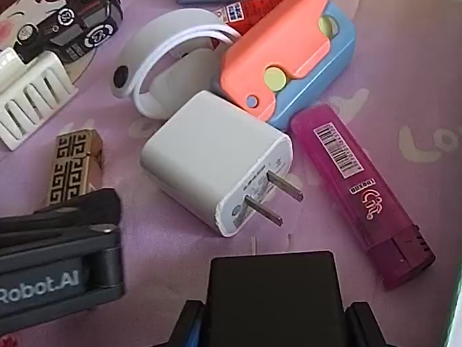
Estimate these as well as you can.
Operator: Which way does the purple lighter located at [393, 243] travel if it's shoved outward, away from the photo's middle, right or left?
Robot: right
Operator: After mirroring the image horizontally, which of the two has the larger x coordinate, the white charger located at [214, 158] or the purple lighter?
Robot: the white charger
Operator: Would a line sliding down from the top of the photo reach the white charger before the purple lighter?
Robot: yes
